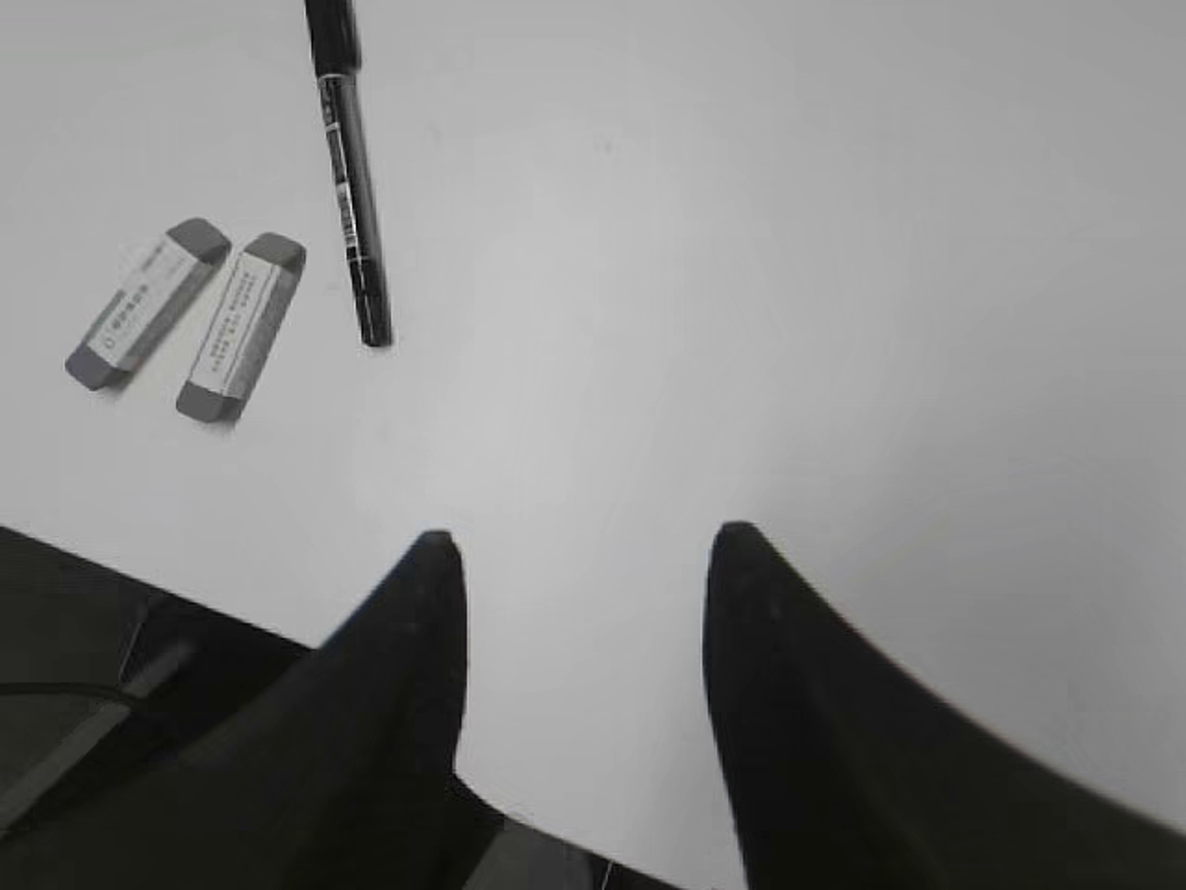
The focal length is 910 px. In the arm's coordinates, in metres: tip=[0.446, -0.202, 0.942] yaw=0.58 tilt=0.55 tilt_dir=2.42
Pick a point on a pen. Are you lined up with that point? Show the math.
Pen: pixel (347, 167)
Going straight down, the gripper lands at: (661, 547)
Error right in the picture ≈ -0.099 m
Error up in the picture ≈ 0.122 m
Picture right, in the arm's axes = (cos(yaw), sin(yaw)) = (cos(0.58), sin(0.58)) = (0.836, 0.548)
Picture up, in the arm's axes = (-sin(yaw), cos(yaw)) = (-0.548, 0.836)
Move = error right * picture right + error up * picture up = -0.099 * (0.836, 0.548) + 0.122 * (-0.548, 0.836) = (-0.150, 0.048) m
Goal = tip + move = (0.446, -0.202) + (-0.150, 0.048) = (0.296, -0.154) m
Length of the move = sqrt((-0.150)^2 + 0.048^2) = 0.157 m
Lined up (within 0.02 m)? 0.157 >= 0.02, so no
